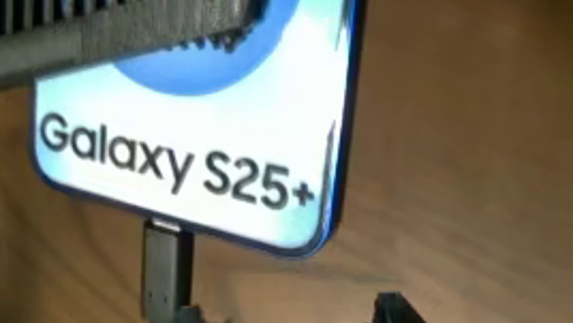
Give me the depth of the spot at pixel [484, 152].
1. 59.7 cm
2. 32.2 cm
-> 2
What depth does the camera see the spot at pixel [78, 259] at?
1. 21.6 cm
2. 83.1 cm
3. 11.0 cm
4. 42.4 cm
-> 4
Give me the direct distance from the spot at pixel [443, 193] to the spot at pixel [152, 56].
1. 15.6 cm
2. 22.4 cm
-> 2
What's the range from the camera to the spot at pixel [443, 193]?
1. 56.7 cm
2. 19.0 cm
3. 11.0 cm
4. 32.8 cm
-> 4
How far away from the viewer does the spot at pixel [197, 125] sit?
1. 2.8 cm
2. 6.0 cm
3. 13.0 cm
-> 3
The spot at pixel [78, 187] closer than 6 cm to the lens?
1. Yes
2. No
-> 2
